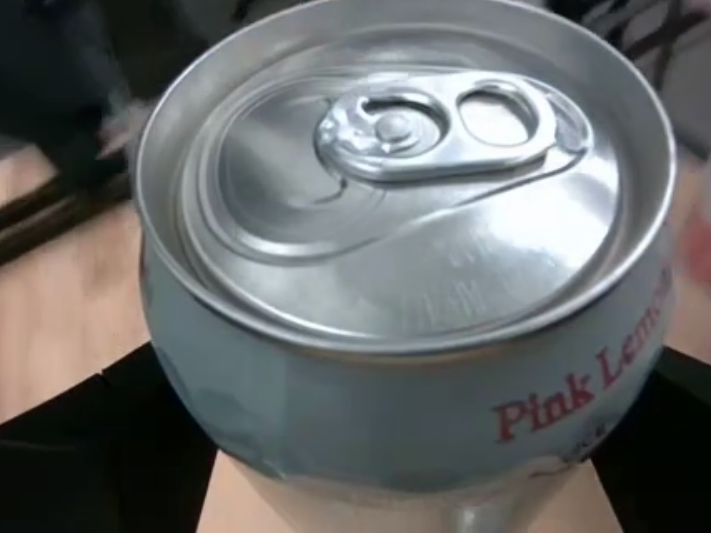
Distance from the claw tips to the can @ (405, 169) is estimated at 5.5 cm.
